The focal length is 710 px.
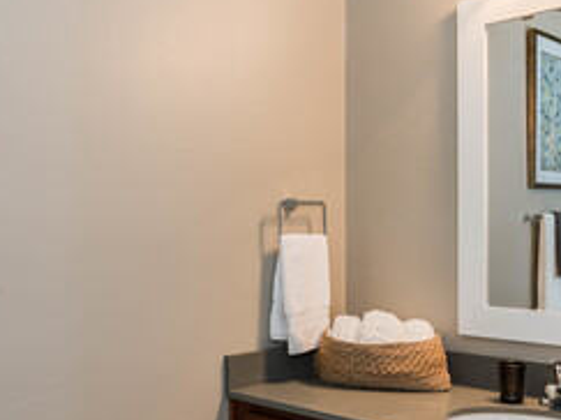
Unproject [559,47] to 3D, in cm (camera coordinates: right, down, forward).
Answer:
(76, -43, 194)

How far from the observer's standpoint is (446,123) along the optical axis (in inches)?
86.6

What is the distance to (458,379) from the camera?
2.08 m

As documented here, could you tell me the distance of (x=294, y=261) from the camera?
6.94ft

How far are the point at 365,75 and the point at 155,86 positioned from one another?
81 cm

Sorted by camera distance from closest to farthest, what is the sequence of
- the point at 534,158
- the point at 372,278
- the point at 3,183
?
1. the point at 3,183
2. the point at 534,158
3. the point at 372,278

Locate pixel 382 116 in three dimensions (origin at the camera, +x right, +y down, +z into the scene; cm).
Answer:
(34, -30, 237)

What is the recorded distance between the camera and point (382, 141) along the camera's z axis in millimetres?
2369

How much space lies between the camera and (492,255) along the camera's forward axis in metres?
2.05

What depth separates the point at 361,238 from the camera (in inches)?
94.7

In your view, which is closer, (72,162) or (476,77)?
(72,162)

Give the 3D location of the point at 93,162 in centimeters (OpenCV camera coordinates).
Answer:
(-46, -11, 178)

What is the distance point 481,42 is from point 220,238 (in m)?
0.95

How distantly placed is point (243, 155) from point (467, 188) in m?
0.67

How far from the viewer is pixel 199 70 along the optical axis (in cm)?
203

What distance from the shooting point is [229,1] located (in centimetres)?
213

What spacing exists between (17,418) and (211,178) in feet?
2.67

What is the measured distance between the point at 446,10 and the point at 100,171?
117 centimetres

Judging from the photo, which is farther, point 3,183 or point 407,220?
point 407,220

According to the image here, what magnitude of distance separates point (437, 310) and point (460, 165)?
1.49ft

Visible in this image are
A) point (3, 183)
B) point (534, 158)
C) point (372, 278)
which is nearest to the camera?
point (3, 183)

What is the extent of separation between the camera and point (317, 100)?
2381 mm
